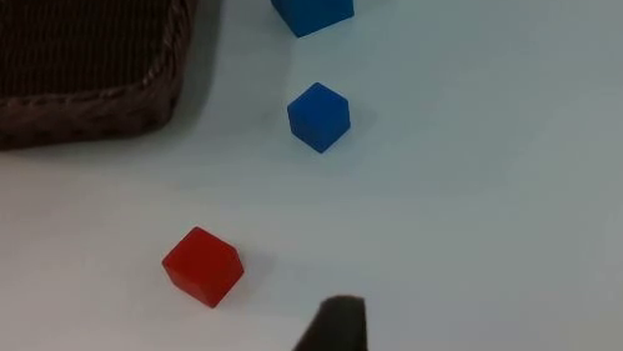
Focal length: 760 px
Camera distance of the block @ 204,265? About 413 mm.
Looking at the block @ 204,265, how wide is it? About 38 mm.
